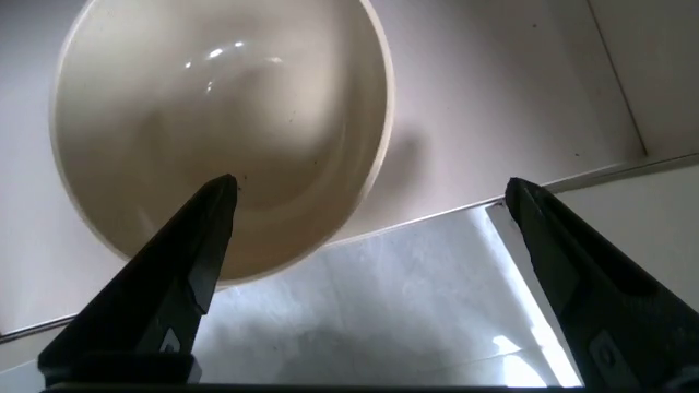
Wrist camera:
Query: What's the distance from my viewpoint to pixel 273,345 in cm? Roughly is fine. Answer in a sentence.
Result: Pixel 273,345 sits about 60 cm away.
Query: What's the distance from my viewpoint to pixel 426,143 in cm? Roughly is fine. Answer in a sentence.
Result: Pixel 426,143 sits about 21 cm away.
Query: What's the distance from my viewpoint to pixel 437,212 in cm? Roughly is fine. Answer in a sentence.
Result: Pixel 437,212 sits about 20 cm away.
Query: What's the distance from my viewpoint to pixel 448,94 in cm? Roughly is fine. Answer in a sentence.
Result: Pixel 448,94 sits about 21 cm away.
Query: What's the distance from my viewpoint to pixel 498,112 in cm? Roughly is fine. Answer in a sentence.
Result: Pixel 498,112 sits about 20 cm away.
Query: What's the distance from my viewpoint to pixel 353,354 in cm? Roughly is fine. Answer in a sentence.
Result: Pixel 353,354 sits about 57 cm away.
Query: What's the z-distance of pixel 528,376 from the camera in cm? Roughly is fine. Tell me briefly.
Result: 52 cm from the camera.
